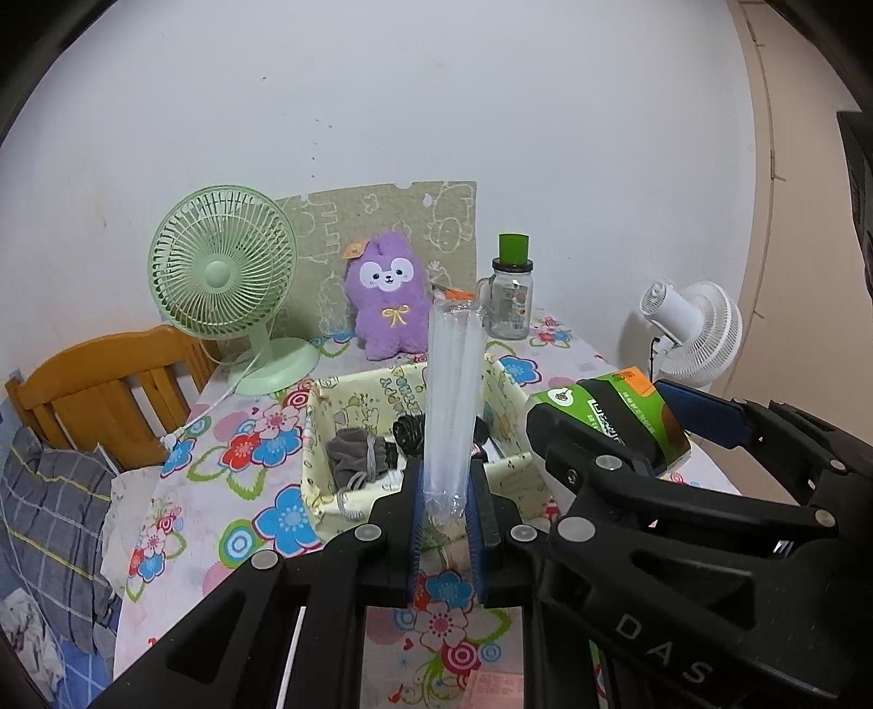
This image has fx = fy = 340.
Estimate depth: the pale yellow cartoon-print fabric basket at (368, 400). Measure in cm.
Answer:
34.4
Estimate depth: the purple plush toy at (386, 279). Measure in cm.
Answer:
53.4
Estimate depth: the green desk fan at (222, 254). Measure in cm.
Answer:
32.9
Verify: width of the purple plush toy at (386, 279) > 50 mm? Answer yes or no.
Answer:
yes
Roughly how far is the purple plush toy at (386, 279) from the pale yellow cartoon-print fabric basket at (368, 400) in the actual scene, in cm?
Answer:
26.8
